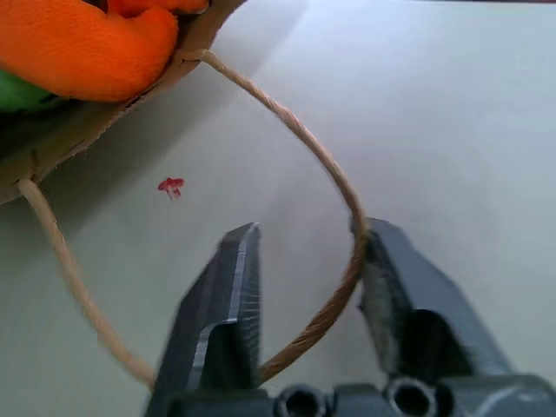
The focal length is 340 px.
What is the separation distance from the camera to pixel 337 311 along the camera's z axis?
8.0 centimetres

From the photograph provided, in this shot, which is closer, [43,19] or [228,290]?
[228,290]

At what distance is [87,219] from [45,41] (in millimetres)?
70

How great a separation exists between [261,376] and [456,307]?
42 mm

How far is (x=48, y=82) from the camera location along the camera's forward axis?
12.3cm

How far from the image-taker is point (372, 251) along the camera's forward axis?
8.2 centimetres

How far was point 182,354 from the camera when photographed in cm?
6.1

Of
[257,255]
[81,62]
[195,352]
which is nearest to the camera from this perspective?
[195,352]

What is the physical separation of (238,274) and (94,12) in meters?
0.115

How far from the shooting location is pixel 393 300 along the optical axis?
69mm

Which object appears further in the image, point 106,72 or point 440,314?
point 106,72

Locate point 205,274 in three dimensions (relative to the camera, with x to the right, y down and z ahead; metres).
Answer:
(-0.015, 0.014, 0.075)

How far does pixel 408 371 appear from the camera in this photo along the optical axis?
2.71 inches

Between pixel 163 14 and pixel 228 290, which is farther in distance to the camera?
pixel 163 14

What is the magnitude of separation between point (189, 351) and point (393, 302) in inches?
1.59

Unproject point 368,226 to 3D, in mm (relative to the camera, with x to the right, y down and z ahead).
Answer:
(24, 4, 87)

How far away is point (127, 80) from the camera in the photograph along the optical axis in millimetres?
132

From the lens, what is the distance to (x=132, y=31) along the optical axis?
133 millimetres

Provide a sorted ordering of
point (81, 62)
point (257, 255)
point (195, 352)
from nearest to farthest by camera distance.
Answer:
1. point (195, 352)
2. point (257, 255)
3. point (81, 62)

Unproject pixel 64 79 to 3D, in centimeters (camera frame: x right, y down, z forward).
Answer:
(-7.7, -4.8, 12.4)

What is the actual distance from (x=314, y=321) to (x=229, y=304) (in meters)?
0.025

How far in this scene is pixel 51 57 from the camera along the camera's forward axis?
0.119m

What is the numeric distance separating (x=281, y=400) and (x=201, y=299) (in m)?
0.024
